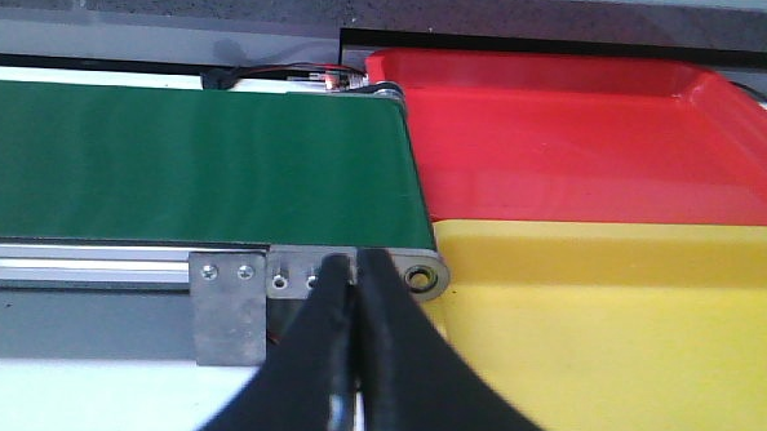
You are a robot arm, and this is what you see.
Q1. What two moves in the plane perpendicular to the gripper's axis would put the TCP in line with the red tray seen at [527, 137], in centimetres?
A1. The gripper should go 14.6 centimetres to the right and 12.1 centimetres down.

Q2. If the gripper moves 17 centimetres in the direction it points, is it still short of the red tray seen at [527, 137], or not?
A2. Yes.

